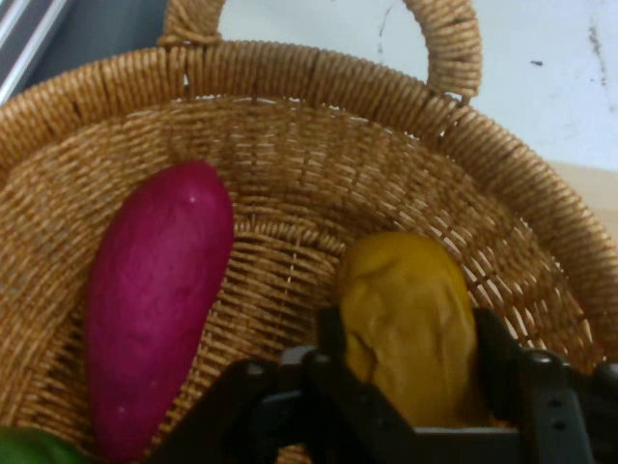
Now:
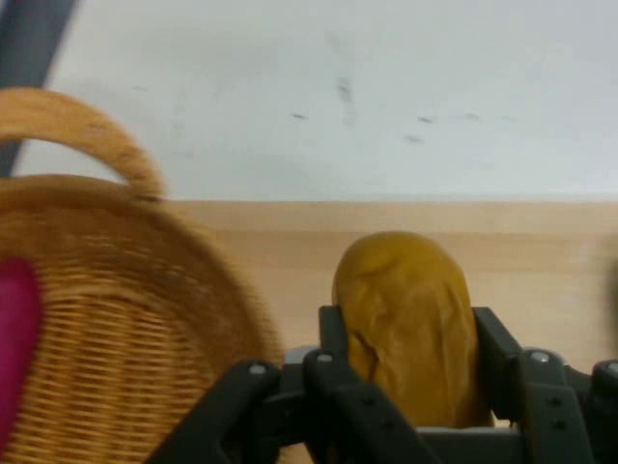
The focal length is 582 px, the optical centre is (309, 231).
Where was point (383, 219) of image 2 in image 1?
out of view
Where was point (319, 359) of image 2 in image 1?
on the gripper
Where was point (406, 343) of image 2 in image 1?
moved
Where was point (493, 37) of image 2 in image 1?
out of view
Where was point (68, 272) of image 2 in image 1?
[251, 201]
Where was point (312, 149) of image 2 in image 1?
[554, 103]
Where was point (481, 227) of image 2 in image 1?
out of view
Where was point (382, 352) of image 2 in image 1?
moved
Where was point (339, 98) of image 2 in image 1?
[588, 49]
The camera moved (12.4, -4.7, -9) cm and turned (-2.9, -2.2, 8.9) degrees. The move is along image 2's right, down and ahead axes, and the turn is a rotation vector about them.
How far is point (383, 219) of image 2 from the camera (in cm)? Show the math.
Match in image 1: out of view, so can't triangulate
Depth by eye ≈ 35.3 cm
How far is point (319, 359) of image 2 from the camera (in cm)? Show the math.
Match in image 1: it moves with the camera, so can't triangulate
Depth by eye ≈ 13.4 cm
